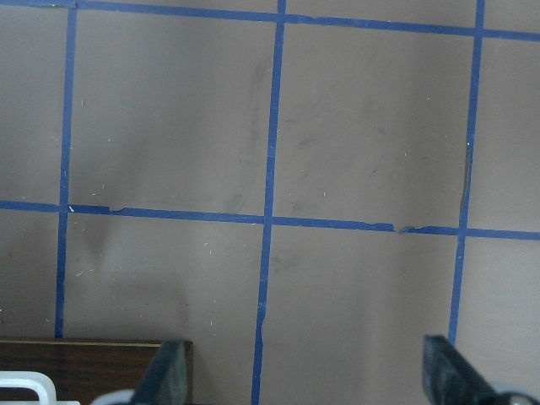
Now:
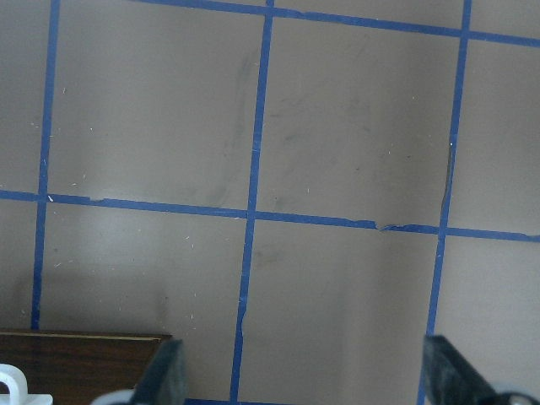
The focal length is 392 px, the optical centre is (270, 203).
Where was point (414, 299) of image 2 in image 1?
[435, 302]
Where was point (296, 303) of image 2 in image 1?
[315, 308]
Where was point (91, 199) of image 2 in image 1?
[111, 209]
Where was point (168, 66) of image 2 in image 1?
[182, 76]
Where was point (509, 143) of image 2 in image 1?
[528, 140]
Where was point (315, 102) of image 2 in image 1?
[328, 106]
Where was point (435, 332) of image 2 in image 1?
[458, 334]
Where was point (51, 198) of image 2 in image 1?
[71, 209]
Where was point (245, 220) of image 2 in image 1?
[262, 226]
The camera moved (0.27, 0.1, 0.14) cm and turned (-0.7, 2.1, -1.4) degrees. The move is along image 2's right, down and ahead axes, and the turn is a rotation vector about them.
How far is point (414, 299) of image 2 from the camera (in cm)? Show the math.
Match in image 1: (435, 302)
Lens distortion: small
With the camera's turn undone = (435, 302) rotated by (0.7, -2.1, 1.4) degrees = (416, 299)
Disparity in x = 416 - 414 = 2 px, too small to triangulate
Depth by eye ~ 48.7 cm
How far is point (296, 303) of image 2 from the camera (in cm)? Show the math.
Match in image 1: (315, 308)
Lens distortion: small
With the camera's turn undone = (315, 308) rotated by (0.7, -2.1, 1.4) degrees = (298, 303)
Disparity in x = 298 - 296 = 2 px, too small to triangulate
Depth by eye ~ 48.0 cm
